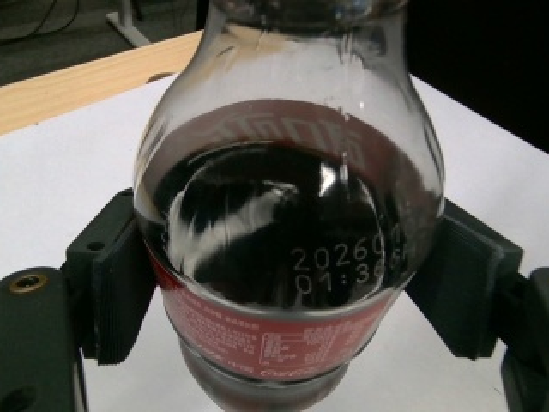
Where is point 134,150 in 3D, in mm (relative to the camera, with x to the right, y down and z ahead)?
(-118, -47, 307)

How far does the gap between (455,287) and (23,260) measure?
24.9 cm

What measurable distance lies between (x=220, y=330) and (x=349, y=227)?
3.3 centimetres

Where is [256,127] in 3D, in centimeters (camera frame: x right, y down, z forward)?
(-0.3, -1.4, 6.7)

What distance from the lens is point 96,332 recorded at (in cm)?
7.4

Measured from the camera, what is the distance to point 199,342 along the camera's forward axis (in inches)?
3.22

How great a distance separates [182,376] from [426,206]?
18.0cm

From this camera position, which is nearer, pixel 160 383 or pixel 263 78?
pixel 263 78

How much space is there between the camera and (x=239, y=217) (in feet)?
0.219

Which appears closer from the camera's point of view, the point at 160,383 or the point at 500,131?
the point at 160,383

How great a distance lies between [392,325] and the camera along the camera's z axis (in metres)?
0.251

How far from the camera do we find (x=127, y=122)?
325 mm

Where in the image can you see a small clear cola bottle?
(289, 224)

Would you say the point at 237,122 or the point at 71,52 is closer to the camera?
the point at 237,122

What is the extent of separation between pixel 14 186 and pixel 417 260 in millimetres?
290

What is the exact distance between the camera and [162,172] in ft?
0.241

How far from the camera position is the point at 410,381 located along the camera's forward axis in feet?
0.754

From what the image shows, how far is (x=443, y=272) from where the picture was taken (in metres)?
0.091
